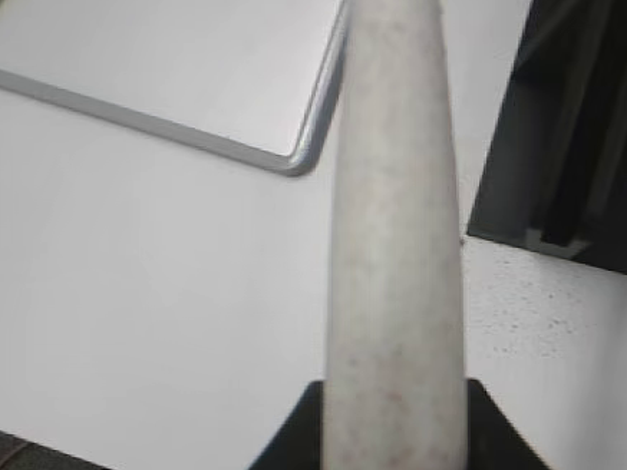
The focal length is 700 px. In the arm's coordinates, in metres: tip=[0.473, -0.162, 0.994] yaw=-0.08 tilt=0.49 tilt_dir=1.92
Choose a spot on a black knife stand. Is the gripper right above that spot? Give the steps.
Black knife stand: pixel (596, 113)
Where the gripper would land: (397, 433)
Gap right in the image: about 0.040 m
Gap up in the image: about 0.076 m
Image right, in the arm's axes = (cos(yaw), sin(yaw)) = (cos(-0.08), sin(-0.08)) = (0.997, -0.080)
Image up, in the arm's axes = (-sin(yaw), cos(yaw)) = (0.080, 0.997)
Move = gap right * image right + gap up * image up = 0.040 * (0.997, -0.080) + 0.076 * (0.080, 0.997) = (0.046, 0.073) m
Target = tip + move = (0.473, -0.162) + (0.046, 0.073) = (0.519, -0.089) m
Length of the move = sqrt(0.046^2 + 0.073^2) = 0.086 m
Lined up (within 0.02 m)? 0.086 >= 0.02, so no
